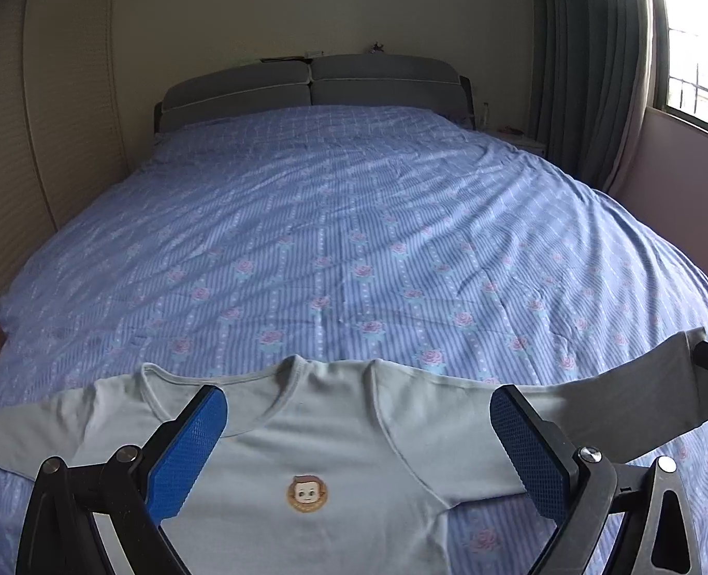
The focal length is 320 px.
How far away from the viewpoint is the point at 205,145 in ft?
3.81

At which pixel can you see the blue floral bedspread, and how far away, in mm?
(362, 235), 464 mm

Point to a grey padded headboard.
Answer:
(309, 85)

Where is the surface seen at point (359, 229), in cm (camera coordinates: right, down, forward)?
(0.8, -8.7, 47.6)

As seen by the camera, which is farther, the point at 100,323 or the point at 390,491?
the point at 100,323

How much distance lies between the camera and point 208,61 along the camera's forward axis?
4.913 ft

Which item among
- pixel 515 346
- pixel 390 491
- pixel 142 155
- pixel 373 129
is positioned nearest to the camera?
pixel 390 491

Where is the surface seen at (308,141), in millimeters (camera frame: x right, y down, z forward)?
(-161, -517, 1038)

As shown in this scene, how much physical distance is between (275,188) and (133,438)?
555 mm

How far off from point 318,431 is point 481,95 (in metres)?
2.36

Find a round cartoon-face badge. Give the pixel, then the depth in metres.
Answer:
(307, 494), 0.200 metres

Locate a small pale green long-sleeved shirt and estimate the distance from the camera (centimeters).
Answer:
[320,458], 22.3 centimeters

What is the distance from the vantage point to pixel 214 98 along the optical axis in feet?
4.71

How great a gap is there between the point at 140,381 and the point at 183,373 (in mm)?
49

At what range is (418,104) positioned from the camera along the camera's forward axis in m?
1.53

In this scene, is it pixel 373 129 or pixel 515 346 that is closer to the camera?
pixel 515 346

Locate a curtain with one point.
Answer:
(590, 59)

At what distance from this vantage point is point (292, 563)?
16.0cm

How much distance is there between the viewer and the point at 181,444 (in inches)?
2.91

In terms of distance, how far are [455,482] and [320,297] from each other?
24.0cm

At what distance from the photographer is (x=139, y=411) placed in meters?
0.24

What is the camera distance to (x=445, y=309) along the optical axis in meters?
0.35
